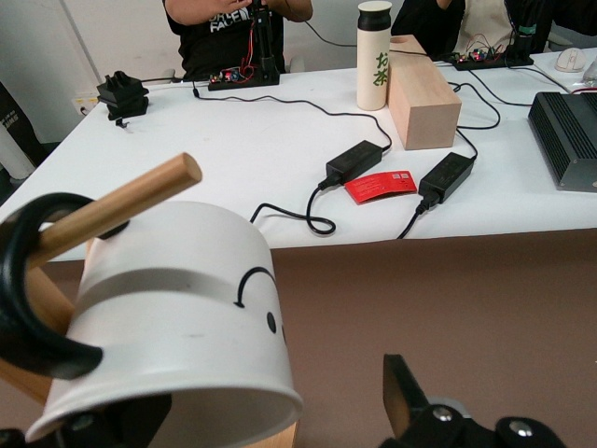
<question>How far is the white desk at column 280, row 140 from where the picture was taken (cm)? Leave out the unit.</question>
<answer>76.0</answer>
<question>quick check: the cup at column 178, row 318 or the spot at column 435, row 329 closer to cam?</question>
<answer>cup at column 178, row 318</answer>
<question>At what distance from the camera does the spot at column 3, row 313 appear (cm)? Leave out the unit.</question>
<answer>9.4</answer>
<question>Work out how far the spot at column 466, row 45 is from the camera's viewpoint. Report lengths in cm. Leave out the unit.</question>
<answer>127.6</answer>
